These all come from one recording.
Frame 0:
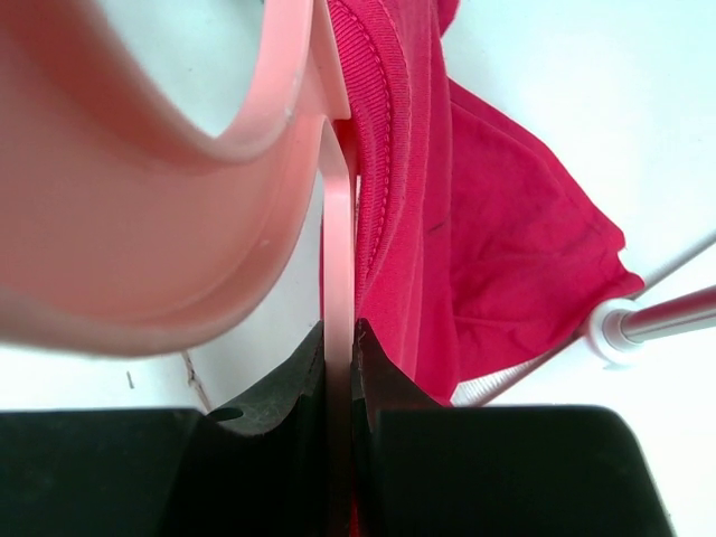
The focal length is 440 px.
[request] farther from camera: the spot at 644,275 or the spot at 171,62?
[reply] spot at 171,62
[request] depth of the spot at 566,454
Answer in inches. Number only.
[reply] 1.2
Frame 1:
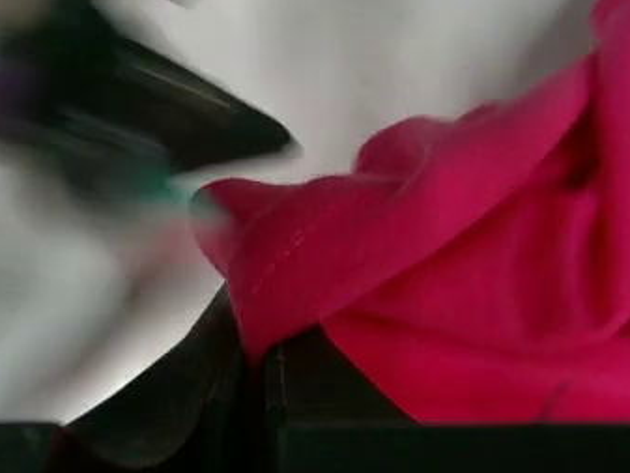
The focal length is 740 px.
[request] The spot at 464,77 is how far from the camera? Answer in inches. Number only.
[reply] 12.2
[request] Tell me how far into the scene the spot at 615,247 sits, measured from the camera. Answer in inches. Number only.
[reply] 9.0
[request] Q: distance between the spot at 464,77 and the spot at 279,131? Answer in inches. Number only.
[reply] 4.0
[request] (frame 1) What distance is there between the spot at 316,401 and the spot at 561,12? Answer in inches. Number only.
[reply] 10.5
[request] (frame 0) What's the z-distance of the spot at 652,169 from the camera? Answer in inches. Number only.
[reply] 16.7
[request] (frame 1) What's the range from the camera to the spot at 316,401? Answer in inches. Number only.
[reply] 3.3
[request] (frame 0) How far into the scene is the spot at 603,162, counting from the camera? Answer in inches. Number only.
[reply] 16.8
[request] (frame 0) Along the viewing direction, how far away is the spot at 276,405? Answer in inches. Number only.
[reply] 3.1
